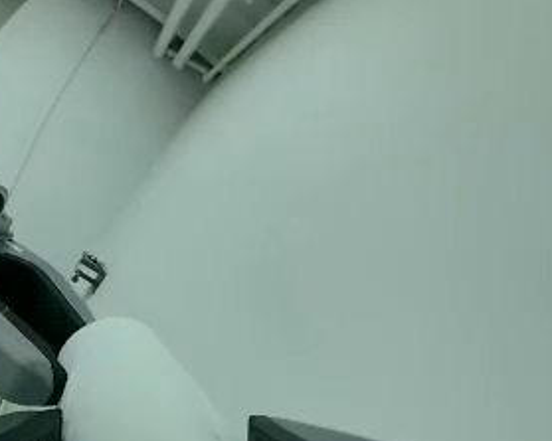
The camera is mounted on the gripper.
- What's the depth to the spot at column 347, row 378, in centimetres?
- About 17 centimetres from the camera.
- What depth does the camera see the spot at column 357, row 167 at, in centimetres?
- 32 centimetres, roughly.
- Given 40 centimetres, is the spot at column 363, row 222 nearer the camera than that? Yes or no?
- Yes.
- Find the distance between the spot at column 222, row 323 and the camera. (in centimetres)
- That's 29 centimetres.
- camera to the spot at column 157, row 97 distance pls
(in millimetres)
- That's 2114 millimetres.
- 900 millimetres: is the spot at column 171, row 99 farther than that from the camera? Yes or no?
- Yes.
